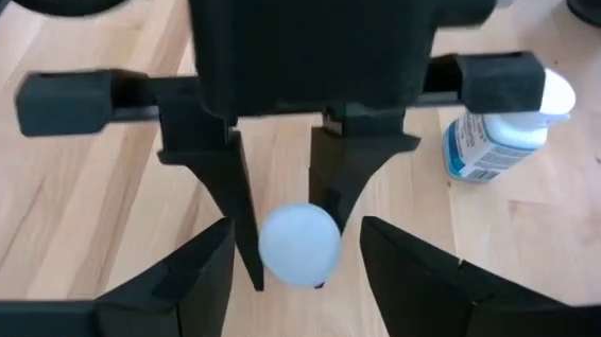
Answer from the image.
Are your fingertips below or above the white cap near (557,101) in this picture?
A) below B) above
A)
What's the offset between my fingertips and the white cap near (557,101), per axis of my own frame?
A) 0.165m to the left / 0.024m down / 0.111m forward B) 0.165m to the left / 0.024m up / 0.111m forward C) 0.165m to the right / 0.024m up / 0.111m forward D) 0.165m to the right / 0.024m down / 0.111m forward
C)
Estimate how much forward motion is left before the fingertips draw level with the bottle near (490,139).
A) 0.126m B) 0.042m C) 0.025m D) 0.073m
A)
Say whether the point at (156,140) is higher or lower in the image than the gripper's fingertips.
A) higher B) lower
A)
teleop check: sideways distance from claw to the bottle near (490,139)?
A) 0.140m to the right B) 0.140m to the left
A)
